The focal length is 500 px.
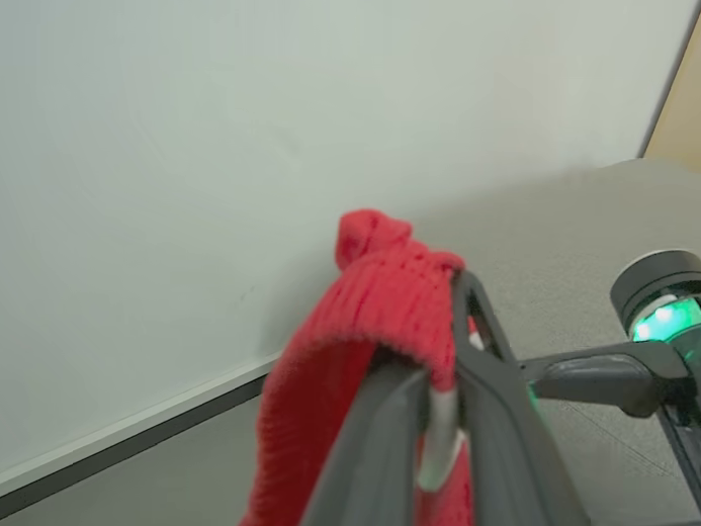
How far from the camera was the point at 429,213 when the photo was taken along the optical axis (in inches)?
37.19

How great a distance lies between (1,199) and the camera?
1.659 ft

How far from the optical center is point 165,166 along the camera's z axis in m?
0.59

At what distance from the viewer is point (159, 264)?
64.0cm

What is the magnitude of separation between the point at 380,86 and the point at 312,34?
0.466 ft

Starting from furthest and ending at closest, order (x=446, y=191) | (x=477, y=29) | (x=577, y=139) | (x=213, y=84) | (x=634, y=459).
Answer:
1. (x=577, y=139)
2. (x=446, y=191)
3. (x=477, y=29)
4. (x=213, y=84)
5. (x=634, y=459)

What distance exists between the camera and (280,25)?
1.942 feet

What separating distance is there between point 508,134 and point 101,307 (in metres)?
0.79

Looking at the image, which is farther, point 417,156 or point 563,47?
point 563,47

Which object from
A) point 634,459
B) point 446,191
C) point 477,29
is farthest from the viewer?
point 446,191

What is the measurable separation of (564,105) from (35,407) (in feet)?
3.64

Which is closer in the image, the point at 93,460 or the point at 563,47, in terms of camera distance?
the point at 93,460

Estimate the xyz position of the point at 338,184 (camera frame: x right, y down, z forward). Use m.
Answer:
(-0.017, -0.121, 0.763)

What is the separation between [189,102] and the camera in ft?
1.87

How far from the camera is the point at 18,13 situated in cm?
44.6

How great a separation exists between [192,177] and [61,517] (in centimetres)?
47.8

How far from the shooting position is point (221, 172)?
0.63 metres

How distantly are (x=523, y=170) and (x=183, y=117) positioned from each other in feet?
2.56

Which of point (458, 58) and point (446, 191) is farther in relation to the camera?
point (446, 191)

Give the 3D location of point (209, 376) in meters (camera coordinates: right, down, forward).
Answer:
(-0.204, 0.168, 0.776)

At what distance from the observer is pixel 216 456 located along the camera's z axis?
792 mm

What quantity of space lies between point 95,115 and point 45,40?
3.04 inches

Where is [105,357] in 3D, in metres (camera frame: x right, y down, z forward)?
(-0.294, 0.115, 0.652)
